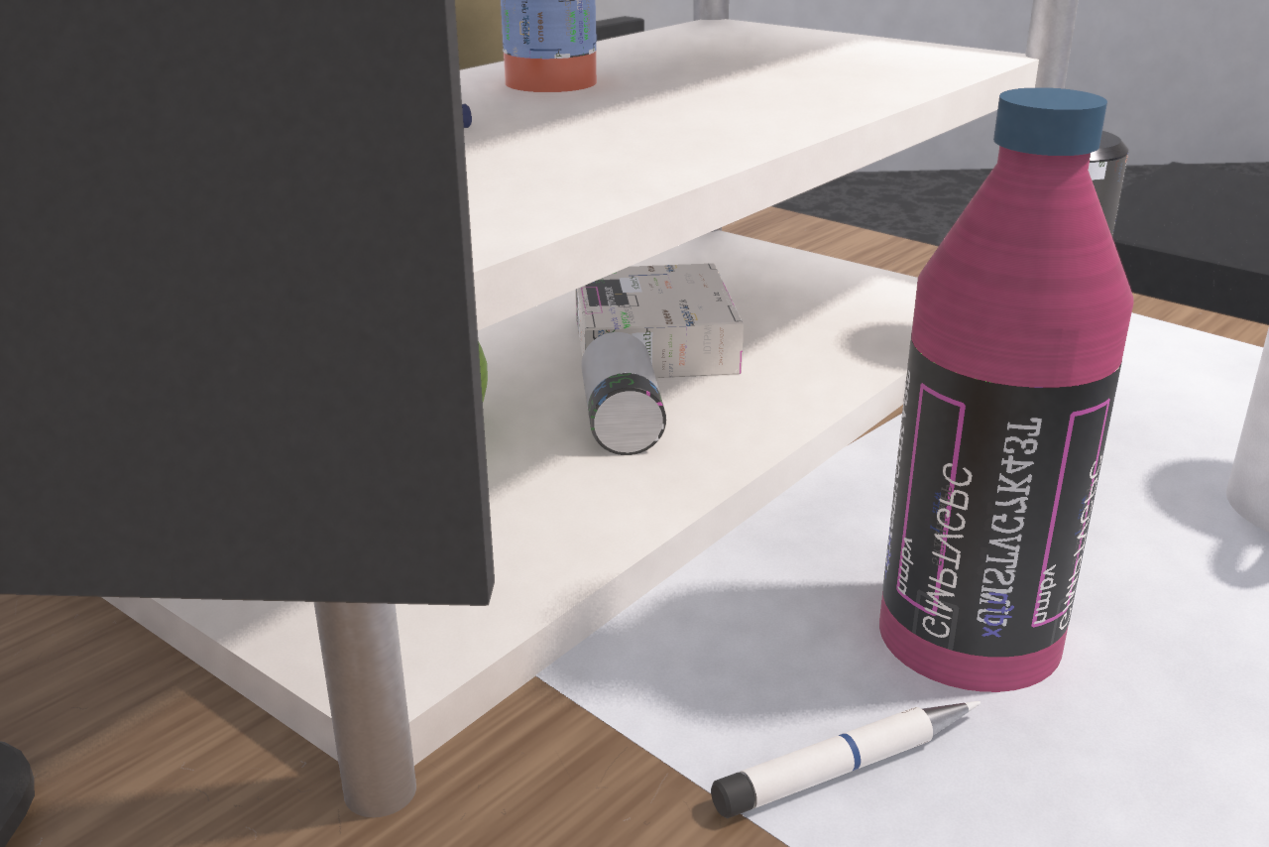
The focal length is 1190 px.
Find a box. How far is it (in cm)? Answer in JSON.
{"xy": [667, 317], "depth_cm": 58.5}
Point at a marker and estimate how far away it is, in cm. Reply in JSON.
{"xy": [832, 758], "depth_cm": 36.4}
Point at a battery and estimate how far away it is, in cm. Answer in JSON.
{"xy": [622, 394], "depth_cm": 50.5}
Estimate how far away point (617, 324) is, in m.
0.578
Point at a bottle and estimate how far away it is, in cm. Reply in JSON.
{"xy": [1007, 408], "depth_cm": 35.7}
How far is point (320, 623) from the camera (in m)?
0.328
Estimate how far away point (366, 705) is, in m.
0.337
